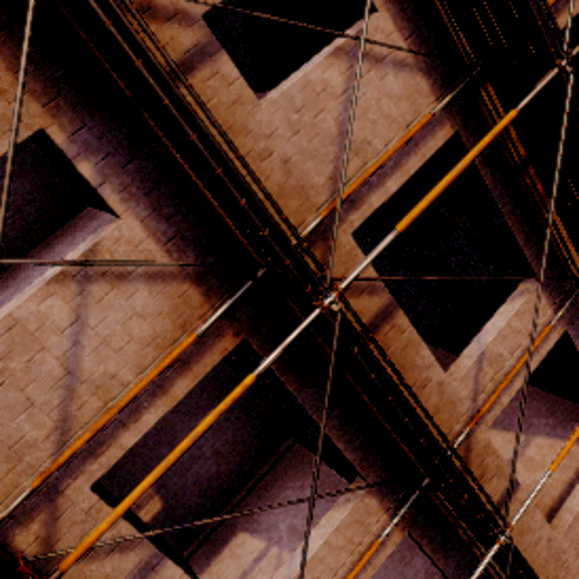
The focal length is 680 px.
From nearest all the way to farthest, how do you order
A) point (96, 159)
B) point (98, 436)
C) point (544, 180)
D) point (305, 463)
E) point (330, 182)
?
point (96, 159) < point (98, 436) < point (330, 182) < point (544, 180) < point (305, 463)

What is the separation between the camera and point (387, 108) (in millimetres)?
8360

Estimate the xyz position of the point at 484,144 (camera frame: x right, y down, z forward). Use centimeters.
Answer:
(211, -157, 694)

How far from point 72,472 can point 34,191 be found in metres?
8.37

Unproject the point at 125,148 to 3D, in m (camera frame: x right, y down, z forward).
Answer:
(-1.64, -1.47, 7.04)

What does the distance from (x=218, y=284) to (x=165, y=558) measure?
3.11 m

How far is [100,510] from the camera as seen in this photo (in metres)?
7.71

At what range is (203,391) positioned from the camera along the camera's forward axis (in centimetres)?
1691

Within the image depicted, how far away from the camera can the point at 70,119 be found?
22.1 feet

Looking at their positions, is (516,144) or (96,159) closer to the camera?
(96,159)

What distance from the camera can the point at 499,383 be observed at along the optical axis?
33.5 feet

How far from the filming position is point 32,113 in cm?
659

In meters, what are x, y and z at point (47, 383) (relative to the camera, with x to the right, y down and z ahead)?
(-2.34, 0.87, 7.19)

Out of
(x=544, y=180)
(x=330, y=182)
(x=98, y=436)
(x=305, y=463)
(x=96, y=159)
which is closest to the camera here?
(x=96, y=159)

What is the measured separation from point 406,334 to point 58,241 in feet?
25.6

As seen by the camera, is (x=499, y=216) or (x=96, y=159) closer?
(x=96, y=159)

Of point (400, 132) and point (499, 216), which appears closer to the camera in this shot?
point (400, 132)

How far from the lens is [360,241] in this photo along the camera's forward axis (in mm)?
16191

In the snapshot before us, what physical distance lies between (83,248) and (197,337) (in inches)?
58.5

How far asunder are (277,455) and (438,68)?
1204 cm

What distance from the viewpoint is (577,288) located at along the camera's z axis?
1035 cm

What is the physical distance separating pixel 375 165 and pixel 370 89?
0.98 metres

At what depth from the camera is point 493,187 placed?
30.9 feet
